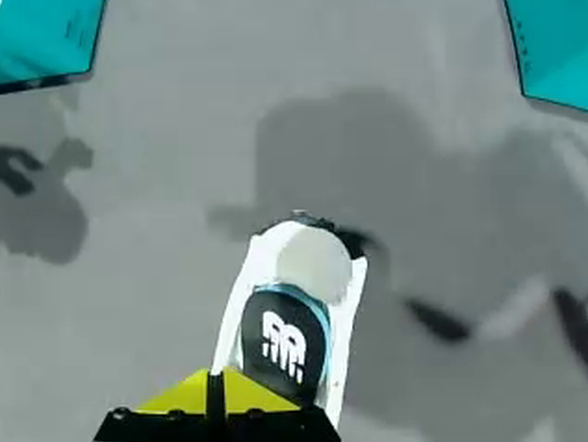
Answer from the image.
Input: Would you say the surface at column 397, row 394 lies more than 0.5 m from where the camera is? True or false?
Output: False.
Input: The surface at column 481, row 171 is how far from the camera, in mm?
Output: It's about 302 mm away.
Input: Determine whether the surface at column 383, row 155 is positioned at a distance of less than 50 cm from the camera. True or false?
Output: True.
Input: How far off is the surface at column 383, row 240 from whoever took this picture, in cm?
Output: 30.7 cm from the camera.
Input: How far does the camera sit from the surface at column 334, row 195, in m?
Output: Somewhere near 0.311 m.
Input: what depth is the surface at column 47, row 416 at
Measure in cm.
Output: Roughly 32.3 cm from the viewpoint.
